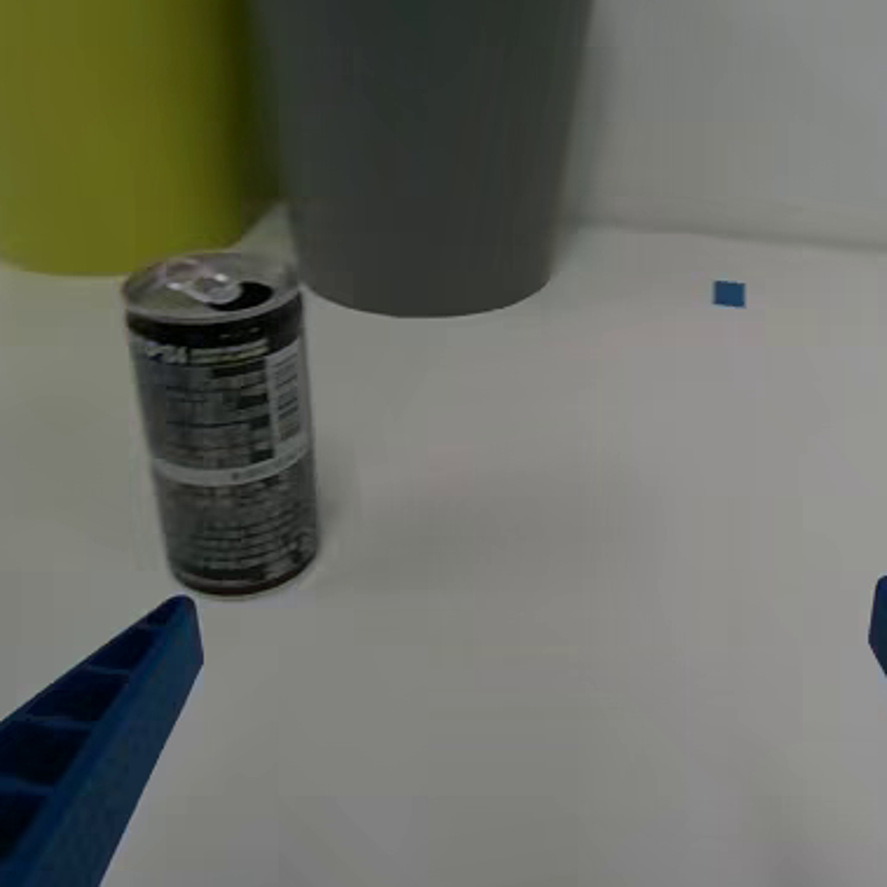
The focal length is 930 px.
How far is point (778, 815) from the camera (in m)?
0.240
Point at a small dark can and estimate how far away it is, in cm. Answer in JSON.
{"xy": [225, 424], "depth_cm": 27.2}
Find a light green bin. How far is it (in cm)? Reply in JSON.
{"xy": [108, 54], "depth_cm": 48.5}
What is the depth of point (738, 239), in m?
0.650
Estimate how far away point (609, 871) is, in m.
0.224
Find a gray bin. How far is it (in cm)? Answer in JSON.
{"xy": [427, 78], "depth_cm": 44.5}
